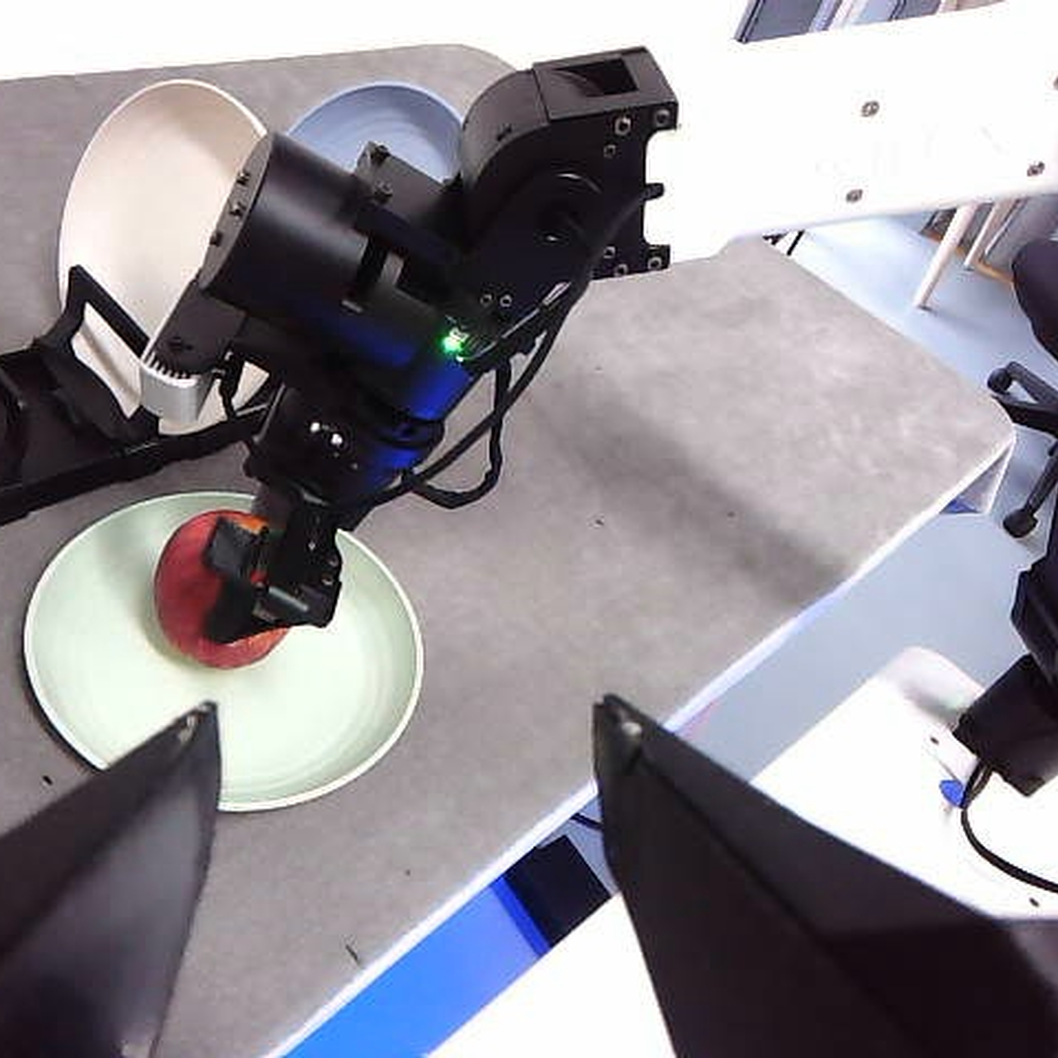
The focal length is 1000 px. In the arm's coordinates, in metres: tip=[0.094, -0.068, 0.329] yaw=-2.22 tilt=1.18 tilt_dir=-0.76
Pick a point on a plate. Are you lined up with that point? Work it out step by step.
Plate: at (329, 706)
Going straight down, the gripper lands: below the picture
Offset right in the picture ≈ 0.039 m
Offset up in the picture ≈ 0.232 m
Picture right, in the arm's axes = (cos(yaw), sin(yaw)) = (cos(-2.22), sin(-2.22)) = (-0.605, -0.797)
Picture up, in the arm's axes = (-sin(yaw), cos(yaw)) = (0.797, -0.605)
Move = offset right × picture right + offset up × picture up = 0.039 × (-0.605, -0.797) + 0.232 × (0.797, -0.605) = (0.161, -0.171) m
New position = tip + move = (0.094, -0.068) + (0.161, -0.171) = (0.255, -0.239) m
Length of the move = √(0.161² + (-0.171)²) = 0.235 m
Lined up (within 0.02 m)? 0.235 ≥ 0.02, so no
